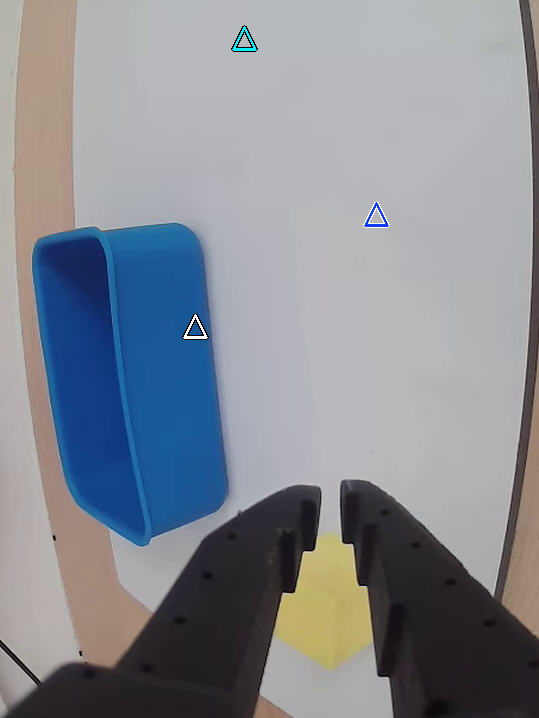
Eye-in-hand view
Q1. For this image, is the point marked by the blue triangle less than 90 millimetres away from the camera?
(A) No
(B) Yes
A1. (A)

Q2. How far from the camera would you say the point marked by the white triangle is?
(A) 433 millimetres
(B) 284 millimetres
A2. (B)

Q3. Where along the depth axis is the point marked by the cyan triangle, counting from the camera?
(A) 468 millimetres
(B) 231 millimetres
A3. (B)

